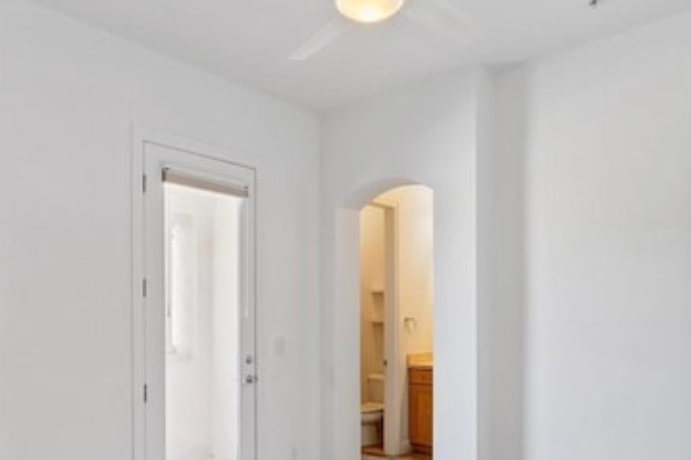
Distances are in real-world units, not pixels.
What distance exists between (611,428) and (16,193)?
363 cm

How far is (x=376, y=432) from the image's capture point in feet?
20.6

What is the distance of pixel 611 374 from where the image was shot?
3.73 m

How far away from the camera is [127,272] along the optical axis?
11.7 feet

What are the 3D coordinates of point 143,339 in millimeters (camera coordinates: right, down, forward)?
(-1244, 677, 3613)

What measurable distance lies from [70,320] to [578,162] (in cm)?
320

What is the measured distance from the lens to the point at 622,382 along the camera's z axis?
368 cm

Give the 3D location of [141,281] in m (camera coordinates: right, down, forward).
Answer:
(-1.26, 0.32, 3.65)

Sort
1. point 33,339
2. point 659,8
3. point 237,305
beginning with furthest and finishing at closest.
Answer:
point 237,305 > point 659,8 > point 33,339

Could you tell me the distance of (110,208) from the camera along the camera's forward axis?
3.54m

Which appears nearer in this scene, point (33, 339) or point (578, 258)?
point (33, 339)

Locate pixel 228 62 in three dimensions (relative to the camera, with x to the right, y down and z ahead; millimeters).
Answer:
(-788, -1087, 4139)

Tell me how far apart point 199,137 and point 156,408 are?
1810mm

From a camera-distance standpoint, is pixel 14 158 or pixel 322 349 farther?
pixel 322 349

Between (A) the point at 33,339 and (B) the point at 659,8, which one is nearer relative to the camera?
(A) the point at 33,339

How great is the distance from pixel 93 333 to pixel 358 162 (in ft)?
8.07

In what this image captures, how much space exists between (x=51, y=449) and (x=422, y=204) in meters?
4.33

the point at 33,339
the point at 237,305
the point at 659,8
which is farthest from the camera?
the point at 237,305

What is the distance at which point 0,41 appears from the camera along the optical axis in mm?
3160

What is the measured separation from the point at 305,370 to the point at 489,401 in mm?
1473

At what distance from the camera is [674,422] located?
3.48 meters

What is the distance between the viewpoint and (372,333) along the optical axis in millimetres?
6829

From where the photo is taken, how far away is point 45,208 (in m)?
3.23
